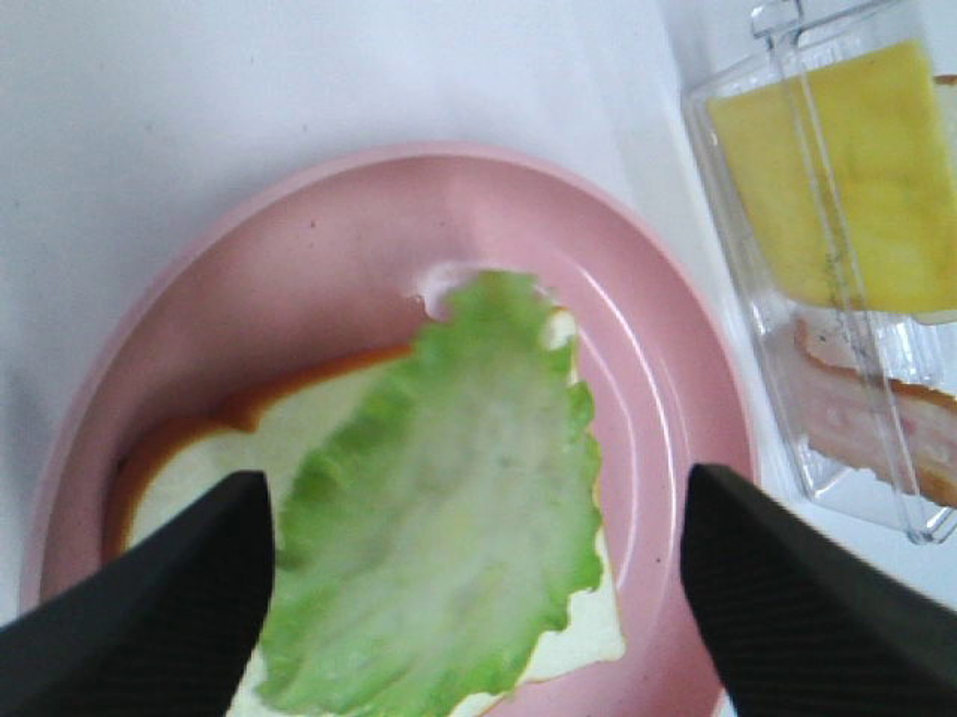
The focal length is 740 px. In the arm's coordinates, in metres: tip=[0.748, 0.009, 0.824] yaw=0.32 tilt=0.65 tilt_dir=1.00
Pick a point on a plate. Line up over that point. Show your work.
Plate: pixel (331, 265)
Where the gripper would land: (341, 467)
Error right in the image: about 0.006 m
Error up in the image: about 0.049 m
Image right, in the arm's axes = (cos(yaw), sin(yaw)) = (cos(0.32), sin(0.32)) = (0.949, 0.315)
Image up, in the arm's axes = (-sin(yaw), cos(yaw)) = (-0.315, 0.949)
Move = error right * image right + error up * image up = 0.006 * (0.949, 0.315) + 0.049 * (-0.315, 0.949) = (-0.010, 0.048) m
Target = tip + move = (0.748, 0.009) + (-0.010, 0.048) = (0.738, 0.057) m
Length of the move = sqrt((-0.010)^2 + 0.048^2) = 0.049 m
Already lined up (within 0.02 m)? 0.049 >= 0.02, so no
